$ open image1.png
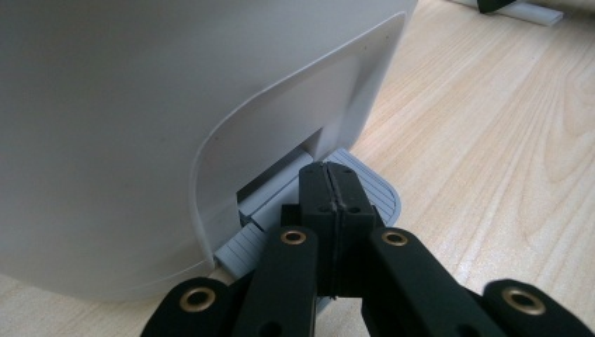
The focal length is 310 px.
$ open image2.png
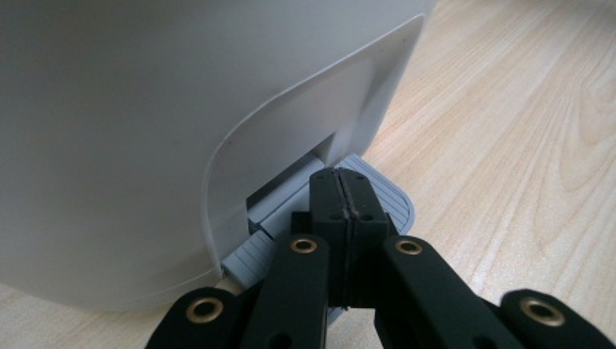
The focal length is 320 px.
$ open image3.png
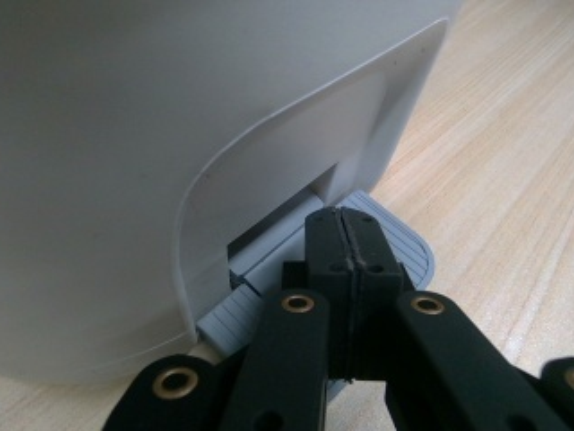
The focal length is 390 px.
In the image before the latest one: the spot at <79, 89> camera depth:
3 centimetres
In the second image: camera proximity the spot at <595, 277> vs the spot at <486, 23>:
The spot at <595, 277>
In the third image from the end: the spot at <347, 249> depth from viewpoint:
8 centimetres
